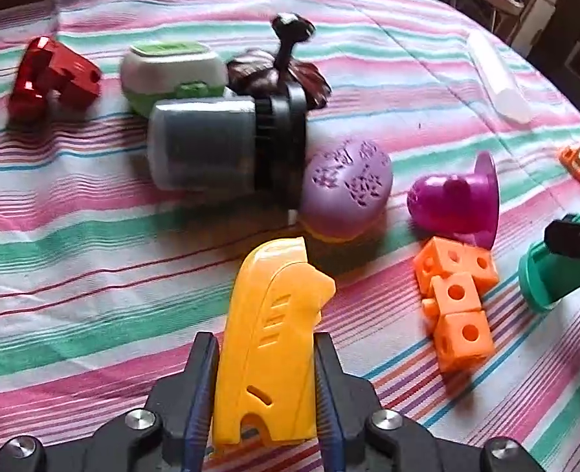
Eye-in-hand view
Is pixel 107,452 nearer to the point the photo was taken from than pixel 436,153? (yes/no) Yes.
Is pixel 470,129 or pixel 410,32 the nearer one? Pixel 470,129.
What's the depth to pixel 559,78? Roughly 1909 mm.
